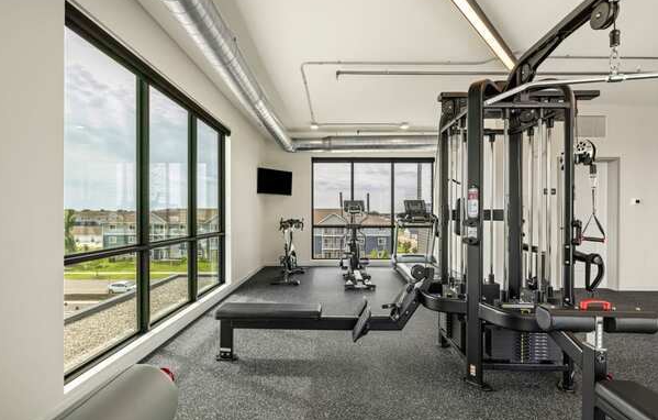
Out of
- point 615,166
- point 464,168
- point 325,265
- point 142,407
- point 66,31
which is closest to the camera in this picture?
point 142,407

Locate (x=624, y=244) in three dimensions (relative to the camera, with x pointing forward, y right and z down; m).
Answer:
(5.32, 4.82, 0.56)

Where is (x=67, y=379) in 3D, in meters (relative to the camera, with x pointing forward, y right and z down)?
(2.18, -1.71, 1.11)

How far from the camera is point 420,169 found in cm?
791

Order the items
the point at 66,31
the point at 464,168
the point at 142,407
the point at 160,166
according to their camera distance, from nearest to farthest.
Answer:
the point at 142,407, the point at 66,31, the point at 464,168, the point at 160,166

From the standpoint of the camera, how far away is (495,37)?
3.13 meters

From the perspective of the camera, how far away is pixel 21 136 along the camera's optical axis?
1.74 metres

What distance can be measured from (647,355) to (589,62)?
3.16m

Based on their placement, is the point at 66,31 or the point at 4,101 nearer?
the point at 4,101

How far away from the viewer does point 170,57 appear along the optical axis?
3278 millimetres

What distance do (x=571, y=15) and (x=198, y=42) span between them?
2.60 metres

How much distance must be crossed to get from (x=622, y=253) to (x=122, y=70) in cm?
722

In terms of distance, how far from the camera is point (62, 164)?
2002mm

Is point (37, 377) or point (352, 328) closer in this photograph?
point (37, 377)

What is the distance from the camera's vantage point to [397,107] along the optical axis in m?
5.48

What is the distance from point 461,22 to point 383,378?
316 cm

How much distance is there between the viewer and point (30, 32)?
5.86ft

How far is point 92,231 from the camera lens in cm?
252

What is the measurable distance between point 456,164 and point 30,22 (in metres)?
3.41

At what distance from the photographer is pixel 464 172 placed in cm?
288

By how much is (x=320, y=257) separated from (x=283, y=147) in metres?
2.72

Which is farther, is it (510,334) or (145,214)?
(145,214)

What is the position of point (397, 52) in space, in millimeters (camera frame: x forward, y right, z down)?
(3647, 750, -1725)
